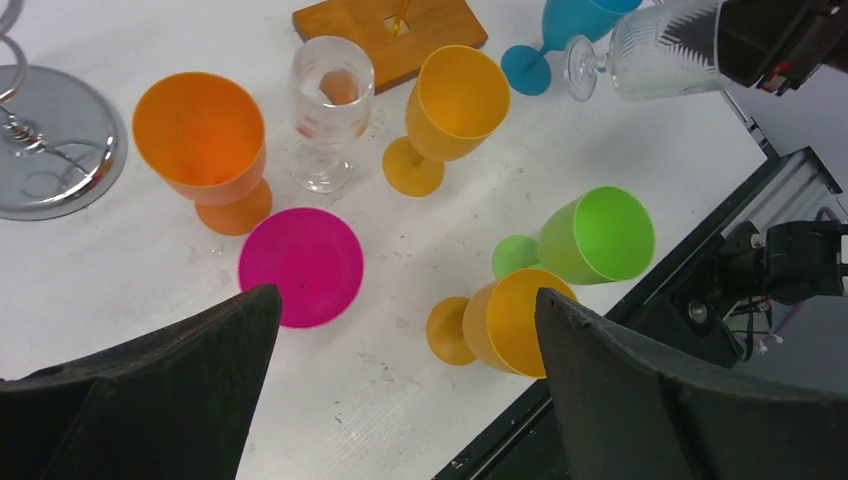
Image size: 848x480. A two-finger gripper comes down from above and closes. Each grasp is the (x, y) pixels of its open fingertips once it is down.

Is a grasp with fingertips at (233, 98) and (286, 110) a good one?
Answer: No

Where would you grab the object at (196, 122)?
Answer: [[160, 185], [271, 147]]

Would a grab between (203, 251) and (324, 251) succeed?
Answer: No

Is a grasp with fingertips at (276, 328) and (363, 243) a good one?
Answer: Yes

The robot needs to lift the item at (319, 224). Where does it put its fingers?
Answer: [[259, 303], [343, 217]]

